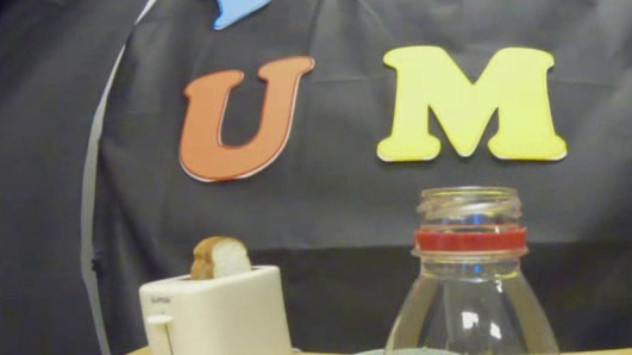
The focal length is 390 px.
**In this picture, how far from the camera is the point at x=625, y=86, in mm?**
That's 606 millimeters.

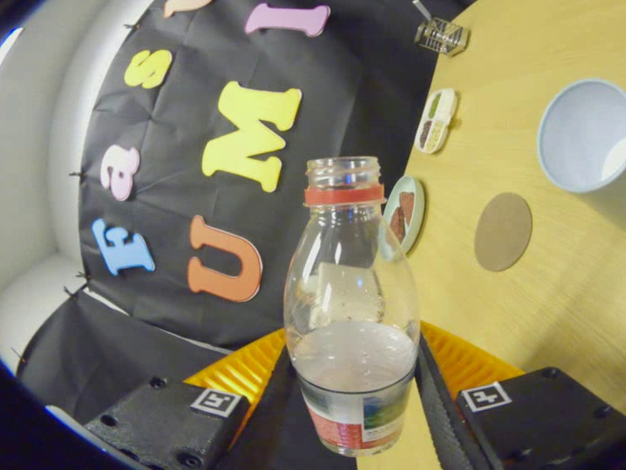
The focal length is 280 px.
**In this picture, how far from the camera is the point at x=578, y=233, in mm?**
That's 141 millimeters.

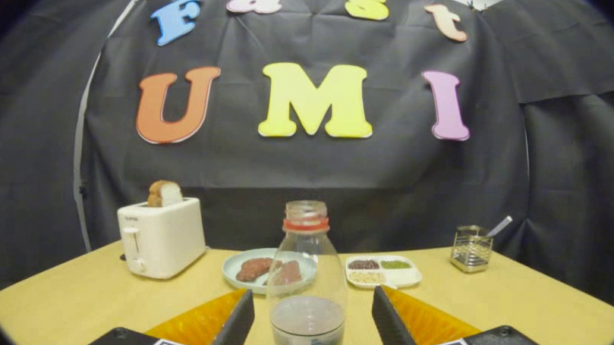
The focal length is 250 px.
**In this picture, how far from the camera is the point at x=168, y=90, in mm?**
That's 729 millimeters.

